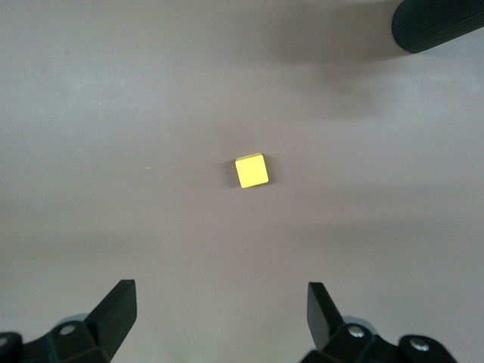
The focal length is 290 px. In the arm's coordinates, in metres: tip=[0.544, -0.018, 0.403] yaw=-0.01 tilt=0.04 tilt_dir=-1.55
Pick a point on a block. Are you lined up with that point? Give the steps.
Block: at (251, 171)
Spot straight below the gripper: (235, 179)
Offset right in the image ≈ 0.028 m
Offset up in the image ≈ 0.023 m
Image right, in the arm's axes = (cos(yaw), sin(yaw)) = (cos(-0.01), sin(-0.01)) = (1.000, -0.010)
Image up, in the arm's axes = (-sin(yaw), cos(yaw)) = (0.010, 1.000)
Move = offset right × image right + offset up × image up = 0.028 × (1.000, -0.010) + 0.023 × (0.010, 1.000) = (0.028, 0.023) m
New position = tip + move = (0.544, -0.018) + (0.028, 0.023) = (0.572, 0.005) m
Length of the move = √(0.028² + 0.023²) = 0.036 m
Lined up (within 0.02 m)? 0.036 ≥ 0.02, so no
